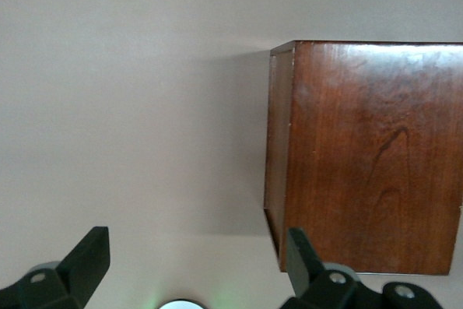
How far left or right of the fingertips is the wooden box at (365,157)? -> Something like 0.219 m right.
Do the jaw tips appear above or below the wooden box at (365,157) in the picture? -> In the picture, the jaw tips are below the wooden box at (365,157).
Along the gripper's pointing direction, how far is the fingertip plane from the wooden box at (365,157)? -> Around 0.259 m to go.
